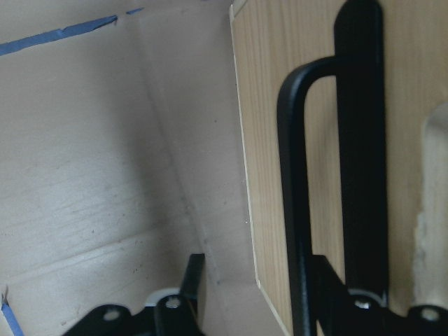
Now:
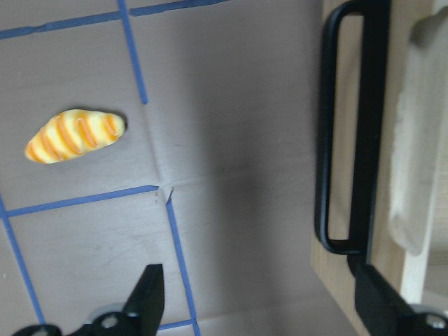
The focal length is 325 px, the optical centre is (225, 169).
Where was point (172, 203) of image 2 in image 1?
[11, 307]
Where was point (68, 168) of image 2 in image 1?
out of view
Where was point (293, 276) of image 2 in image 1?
out of view
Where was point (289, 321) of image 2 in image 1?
out of view
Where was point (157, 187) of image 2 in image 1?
out of view
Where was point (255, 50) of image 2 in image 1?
[82, 102]
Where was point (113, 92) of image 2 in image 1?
out of view
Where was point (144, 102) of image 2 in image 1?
out of view
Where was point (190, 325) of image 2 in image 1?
out of view
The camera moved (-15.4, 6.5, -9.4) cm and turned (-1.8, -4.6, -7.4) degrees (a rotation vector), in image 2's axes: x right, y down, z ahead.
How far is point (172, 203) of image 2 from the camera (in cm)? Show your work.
Match in image 1: (11, 307)
Lens distortion: small
Without the rotation = (11, 307) rotated by (1.8, 4.6, 7.4) degrees = (35, 264)
Shift in x = 35 - 172 = -137 px
Pixels from centre = 35 - 225 = -190 px
Depth = (focal length × move right - pixels from centre × move ahead) / shift = (325 × (-15.4) - (-190) × (-9.4)) / (-137) = (-5005 - 1786) / (-137) = -6791 / (-137) = 49.6 cm
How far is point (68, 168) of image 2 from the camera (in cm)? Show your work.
Match in image 1: out of view, so can't triangulate
Depth by eye ≈ 46.7 cm
